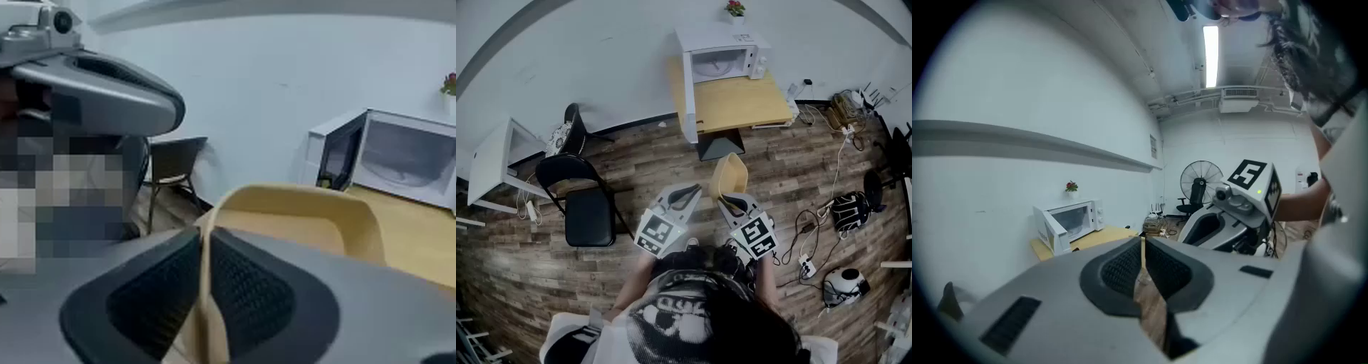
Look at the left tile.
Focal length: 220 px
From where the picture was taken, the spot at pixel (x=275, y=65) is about 101.1cm away.
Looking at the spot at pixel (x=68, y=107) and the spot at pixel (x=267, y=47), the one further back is the spot at pixel (x=267, y=47).
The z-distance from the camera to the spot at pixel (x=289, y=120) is 108.6cm.
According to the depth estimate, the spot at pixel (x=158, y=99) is 12.9cm from the camera.
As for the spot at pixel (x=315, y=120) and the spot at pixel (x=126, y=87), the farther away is the spot at pixel (x=315, y=120).
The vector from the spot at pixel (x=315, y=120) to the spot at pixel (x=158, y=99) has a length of 101.8cm.
